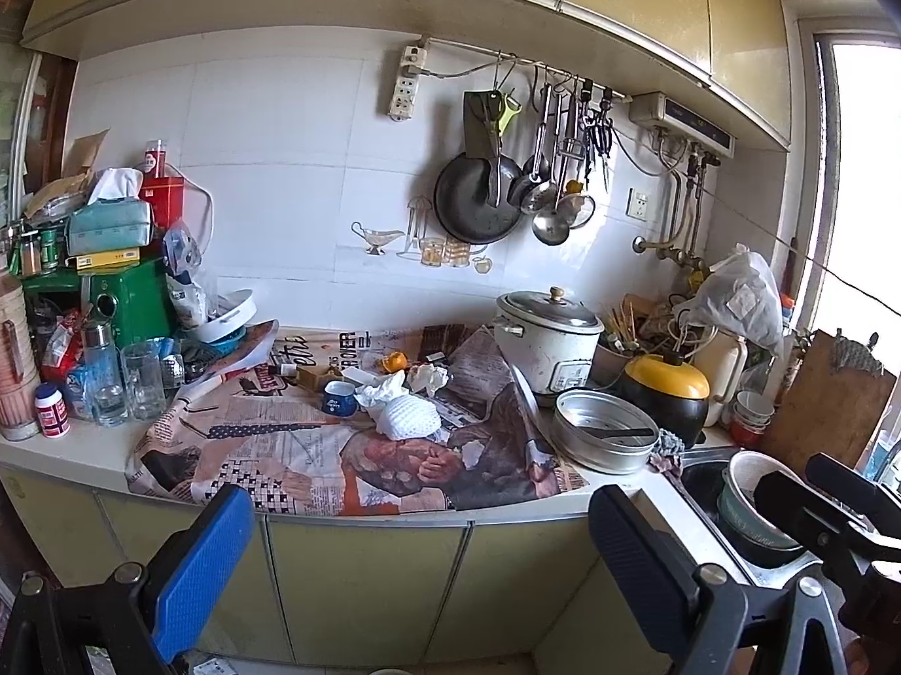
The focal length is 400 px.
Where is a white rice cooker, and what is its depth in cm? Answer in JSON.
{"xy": [544, 339], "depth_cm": 78.5}
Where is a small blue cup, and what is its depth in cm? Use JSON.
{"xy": [336, 399], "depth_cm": 72.1}
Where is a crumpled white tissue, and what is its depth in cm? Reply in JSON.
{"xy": [380, 387], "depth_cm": 77.3}
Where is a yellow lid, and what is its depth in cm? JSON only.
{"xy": [669, 384], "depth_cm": 75.9}
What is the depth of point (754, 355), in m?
0.80
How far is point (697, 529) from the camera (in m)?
0.54
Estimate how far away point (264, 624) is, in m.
0.72
